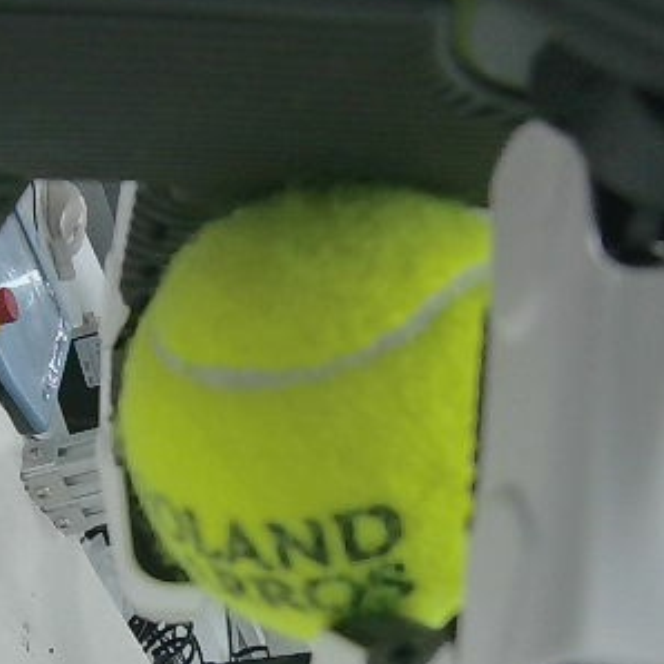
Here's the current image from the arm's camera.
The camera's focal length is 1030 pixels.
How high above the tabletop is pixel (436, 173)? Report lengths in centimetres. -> Approximately 24.7 cm
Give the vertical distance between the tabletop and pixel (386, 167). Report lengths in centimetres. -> Approximately 24.2 cm
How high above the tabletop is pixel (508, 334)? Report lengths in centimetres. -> Approximately 24.7 cm
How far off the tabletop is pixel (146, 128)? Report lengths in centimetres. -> Approximately 22.1 cm
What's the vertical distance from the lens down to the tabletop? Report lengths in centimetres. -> Approximately 23.6 cm
